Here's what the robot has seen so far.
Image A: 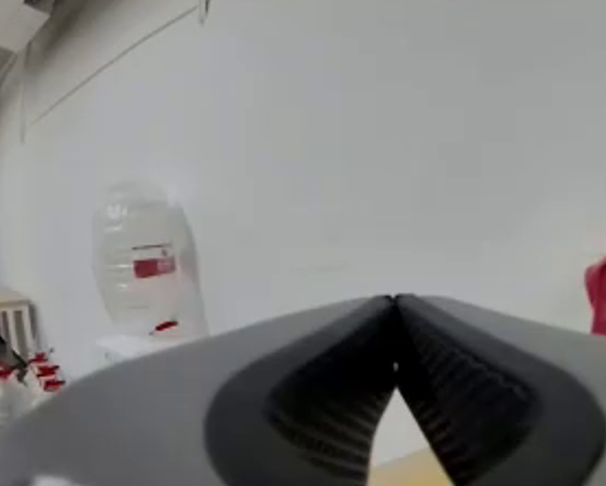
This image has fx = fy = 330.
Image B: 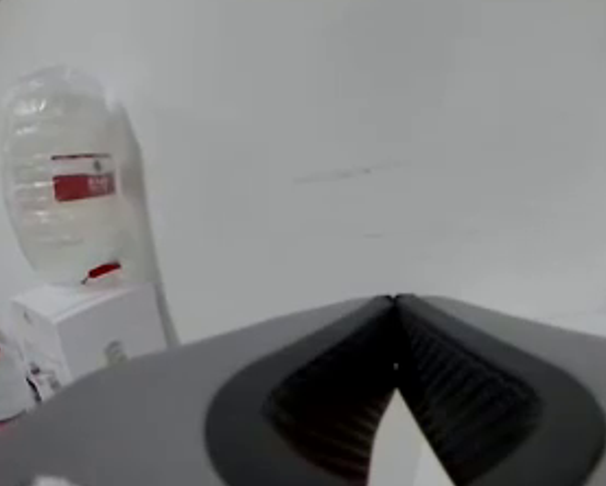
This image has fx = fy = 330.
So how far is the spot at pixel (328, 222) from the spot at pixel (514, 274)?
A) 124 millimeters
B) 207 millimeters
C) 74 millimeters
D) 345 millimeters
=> D) 345 millimeters
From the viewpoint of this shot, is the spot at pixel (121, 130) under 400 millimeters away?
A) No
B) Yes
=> A) No
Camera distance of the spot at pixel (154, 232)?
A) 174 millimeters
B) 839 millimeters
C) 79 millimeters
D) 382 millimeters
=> B) 839 millimeters
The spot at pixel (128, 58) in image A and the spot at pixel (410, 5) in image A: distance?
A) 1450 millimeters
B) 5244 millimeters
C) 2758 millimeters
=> A) 1450 millimeters
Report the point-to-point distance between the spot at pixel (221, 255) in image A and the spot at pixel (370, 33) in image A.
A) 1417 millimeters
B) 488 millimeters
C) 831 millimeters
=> C) 831 millimeters
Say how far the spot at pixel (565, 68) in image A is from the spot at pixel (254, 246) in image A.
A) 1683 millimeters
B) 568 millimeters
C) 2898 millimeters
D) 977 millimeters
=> D) 977 millimeters
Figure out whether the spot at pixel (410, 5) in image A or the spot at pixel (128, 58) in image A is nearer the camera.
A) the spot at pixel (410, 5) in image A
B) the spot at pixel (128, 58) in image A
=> A) the spot at pixel (410, 5) in image A
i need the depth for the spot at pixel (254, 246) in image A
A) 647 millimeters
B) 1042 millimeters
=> B) 1042 millimeters
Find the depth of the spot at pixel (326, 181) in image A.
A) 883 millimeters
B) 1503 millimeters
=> A) 883 millimeters
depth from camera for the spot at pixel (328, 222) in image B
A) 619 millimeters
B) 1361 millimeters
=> A) 619 millimeters
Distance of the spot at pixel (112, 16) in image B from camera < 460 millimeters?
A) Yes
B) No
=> B) No
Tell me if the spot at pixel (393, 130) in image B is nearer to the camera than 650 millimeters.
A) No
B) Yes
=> B) Yes
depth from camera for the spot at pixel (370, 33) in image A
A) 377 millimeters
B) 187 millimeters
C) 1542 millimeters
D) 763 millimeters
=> D) 763 millimeters
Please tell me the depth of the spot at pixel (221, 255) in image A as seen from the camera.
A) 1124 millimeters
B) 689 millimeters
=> A) 1124 millimeters
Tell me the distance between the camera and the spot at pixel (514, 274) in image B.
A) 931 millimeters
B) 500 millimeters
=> B) 500 millimeters
